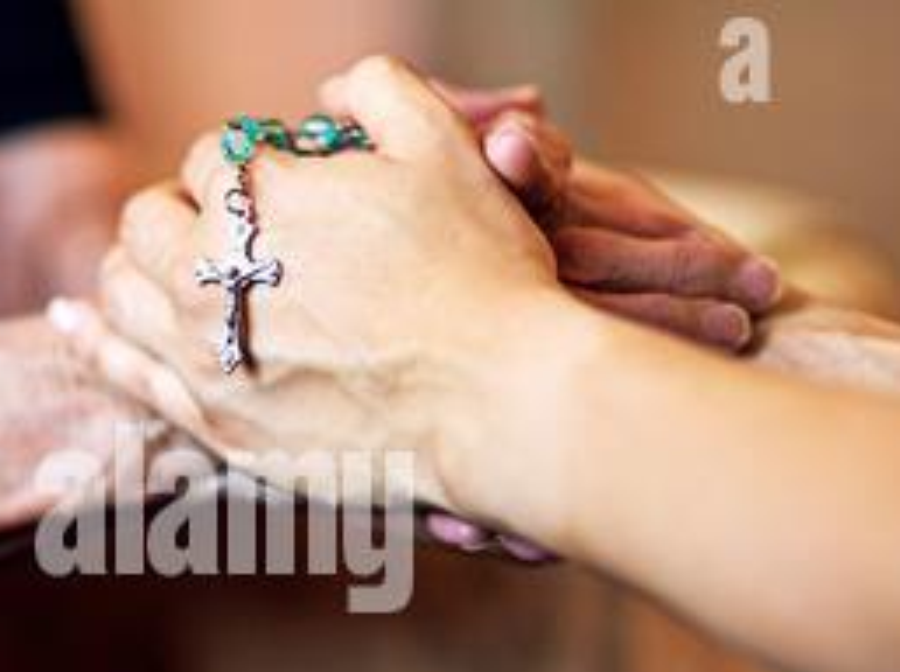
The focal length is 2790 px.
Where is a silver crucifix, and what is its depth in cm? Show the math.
Pixel: (236, 274)
Edges: (229, 372), (243, 169)
Size in pixels = sqrt((243 - 229)^2 + (372 - 169)^2) = 203 px
True size: about 4.6 cm
Distance = focal length * true size / size in pixels = 2790 * 4.6 / 203 = 63.2 cm
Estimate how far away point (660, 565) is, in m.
0.519
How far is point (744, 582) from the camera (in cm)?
50.5
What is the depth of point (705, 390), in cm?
52.1
